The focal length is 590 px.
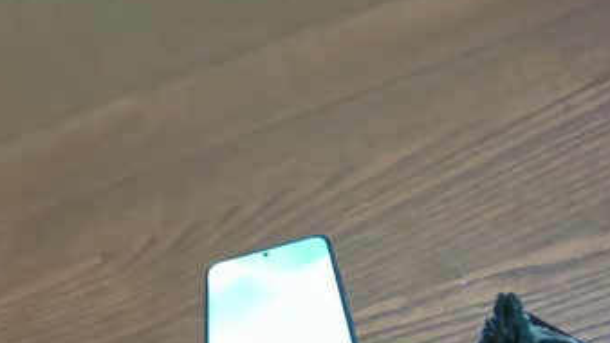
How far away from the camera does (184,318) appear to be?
335 millimetres

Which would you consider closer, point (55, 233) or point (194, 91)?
point (55, 233)

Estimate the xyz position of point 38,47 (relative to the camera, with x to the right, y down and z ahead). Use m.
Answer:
(-0.272, -0.126, 0.559)

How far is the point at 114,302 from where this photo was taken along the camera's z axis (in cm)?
35.9

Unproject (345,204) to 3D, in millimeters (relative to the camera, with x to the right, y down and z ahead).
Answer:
(24, 20, 381)

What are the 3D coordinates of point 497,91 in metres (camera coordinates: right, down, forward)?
(0.134, -0.058, 0.440)

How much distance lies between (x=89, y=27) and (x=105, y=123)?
100 mm

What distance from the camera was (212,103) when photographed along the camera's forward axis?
0.54 m

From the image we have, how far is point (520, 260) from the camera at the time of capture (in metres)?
0.32

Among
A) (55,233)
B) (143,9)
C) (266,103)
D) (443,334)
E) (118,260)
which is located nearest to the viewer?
(443,334)

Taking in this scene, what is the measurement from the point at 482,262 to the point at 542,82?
17.4cm

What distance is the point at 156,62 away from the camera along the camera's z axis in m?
0.60

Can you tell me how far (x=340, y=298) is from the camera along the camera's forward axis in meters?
0.32

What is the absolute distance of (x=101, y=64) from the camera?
23.02 inches

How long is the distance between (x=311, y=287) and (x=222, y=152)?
0.587 feet

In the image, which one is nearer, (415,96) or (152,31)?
(415,96)

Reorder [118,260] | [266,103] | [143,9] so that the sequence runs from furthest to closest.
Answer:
[143,9], [266,103], [118,260]

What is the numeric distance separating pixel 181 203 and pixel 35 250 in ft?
0.39

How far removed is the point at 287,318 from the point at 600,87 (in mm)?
262

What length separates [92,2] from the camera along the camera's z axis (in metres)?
0.55

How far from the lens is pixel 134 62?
1.945 feet

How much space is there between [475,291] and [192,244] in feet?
0.58

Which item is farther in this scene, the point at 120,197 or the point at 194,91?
the point at 194,91
